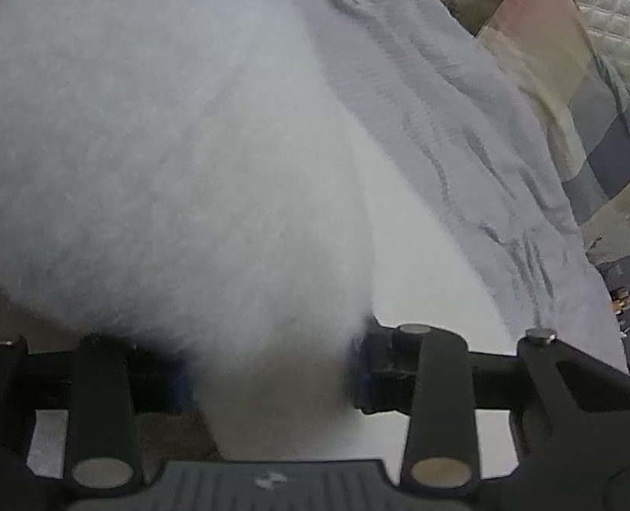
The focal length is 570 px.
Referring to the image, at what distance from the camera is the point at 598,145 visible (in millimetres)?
1106

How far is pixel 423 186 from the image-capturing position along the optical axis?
52.3 centimetres

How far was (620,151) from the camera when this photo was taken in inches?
44.61

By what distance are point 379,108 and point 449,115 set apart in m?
0.17

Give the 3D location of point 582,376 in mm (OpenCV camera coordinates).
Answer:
(47, 22, 91)

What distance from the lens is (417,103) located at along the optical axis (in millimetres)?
608

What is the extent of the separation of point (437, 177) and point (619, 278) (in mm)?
1398

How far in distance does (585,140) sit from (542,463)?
1175mm

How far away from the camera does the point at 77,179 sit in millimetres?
96

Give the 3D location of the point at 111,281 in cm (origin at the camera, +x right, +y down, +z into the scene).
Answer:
(-3.7, 0.6, 10.2)

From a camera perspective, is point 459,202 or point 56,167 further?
point 459,202

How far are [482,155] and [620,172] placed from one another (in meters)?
0.69

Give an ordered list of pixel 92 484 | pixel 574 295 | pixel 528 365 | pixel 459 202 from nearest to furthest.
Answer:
pixel 92 484, pixel 528 365, pixel 459 202, pixel 574 295

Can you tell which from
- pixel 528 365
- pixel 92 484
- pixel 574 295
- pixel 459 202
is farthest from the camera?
pixel 574 295

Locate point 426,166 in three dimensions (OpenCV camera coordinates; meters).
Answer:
(0.109, -0.085, 0.548)

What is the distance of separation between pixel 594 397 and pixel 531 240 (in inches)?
29.10

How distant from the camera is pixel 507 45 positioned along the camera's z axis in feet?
2.96

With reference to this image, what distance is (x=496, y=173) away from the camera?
0.71m

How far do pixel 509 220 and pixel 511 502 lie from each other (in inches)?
26.28

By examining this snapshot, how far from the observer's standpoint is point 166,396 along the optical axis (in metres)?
0.10

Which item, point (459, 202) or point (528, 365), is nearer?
point (528, 365)

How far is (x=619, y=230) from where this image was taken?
145.5 cm
